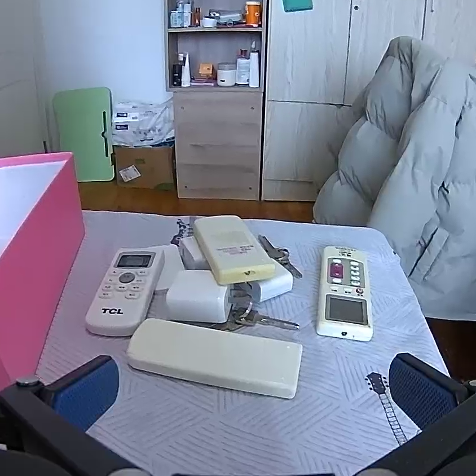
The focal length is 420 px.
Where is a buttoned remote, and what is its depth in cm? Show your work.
Pixel: (345, 291)
Endpoints: (318, 291), (370, 295)
Apparent span = √((370 - 318)² + (295 - 291)²) = 52 px
Physical span ≈ 5.2 cm
Depth = focal length · physical span / apparent span = 420 · 5.2 / 52 = 42.0 cm
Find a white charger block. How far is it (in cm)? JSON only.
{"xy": [198, 296], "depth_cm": 37.2}
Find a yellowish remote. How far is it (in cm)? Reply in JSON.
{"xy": [233, 248], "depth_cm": 40.6}
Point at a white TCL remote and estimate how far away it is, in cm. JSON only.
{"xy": [125, 290], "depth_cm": 39.0}
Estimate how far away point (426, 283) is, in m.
0.938
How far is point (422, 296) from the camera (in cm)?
96.2
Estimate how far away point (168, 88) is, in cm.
192.6
